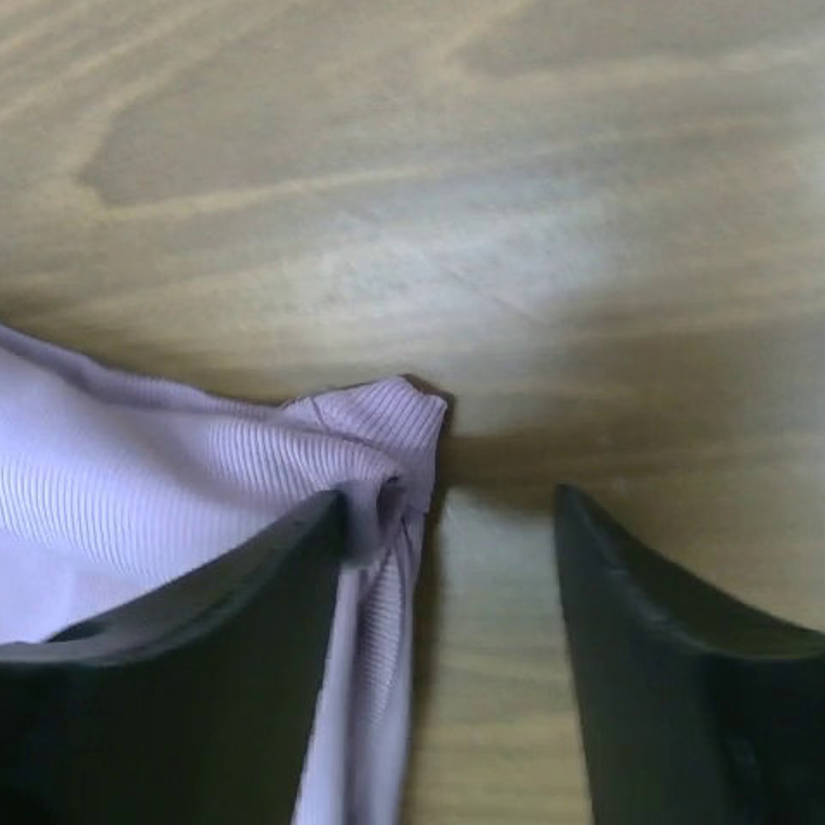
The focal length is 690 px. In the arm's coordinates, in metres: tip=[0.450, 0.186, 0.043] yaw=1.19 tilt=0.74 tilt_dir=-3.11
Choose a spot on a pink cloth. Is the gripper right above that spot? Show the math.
Pink cloth: at (78, 480)
Going straight down, the gripper lands at: (466, 487)
Offset right in the picture ≈ -0.080 m
Offset up in the picture ≈ 0.004 m
Picture right, in the arm's axes = (cos(yaw), sin(yaw)) = (cos(1.19), sin(1.19)) = (0.372, 0.928)
Picture up, in the arm's axes = (-sin(yaw), cos(yaw)) = (-0.928, 0.372)
Move = offset right × picture right + offset up × picture up = -0.080 × (0.372, 0.928) + 0.004 × (-0.928, 0.372) = (-0.033, -0.073) m
Goal = tip + move = (0.450, 0.186) + (-0.033, -0.073) = (0.417, 0.113) m
Length of the move = √((-0.033)² + (-0.073)²) = 0.080 m
Lined up (within 0.02 m)? 0.080 ≥ 0.02, so no
